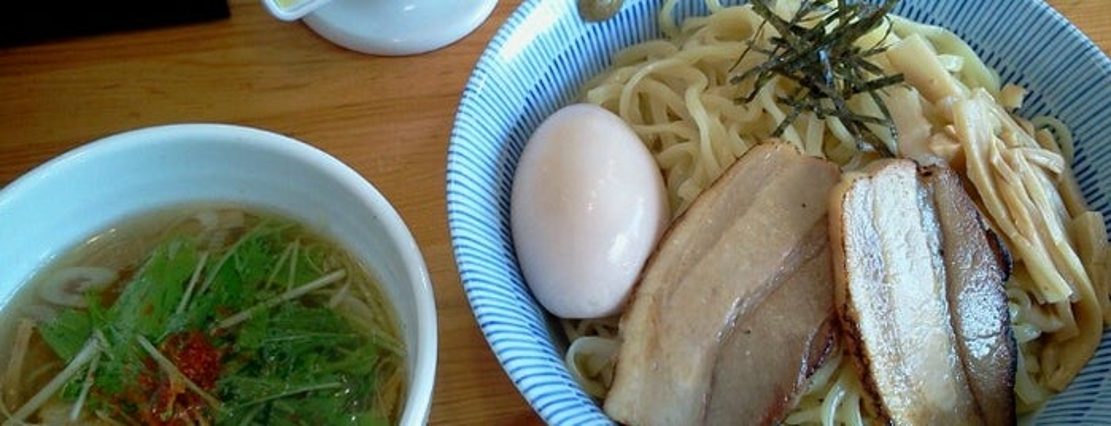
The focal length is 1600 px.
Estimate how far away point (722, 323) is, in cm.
39.9
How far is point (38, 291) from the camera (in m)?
0.373
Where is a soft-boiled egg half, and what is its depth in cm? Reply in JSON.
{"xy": [585, 212], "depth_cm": 40.2}
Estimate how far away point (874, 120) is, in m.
0.423
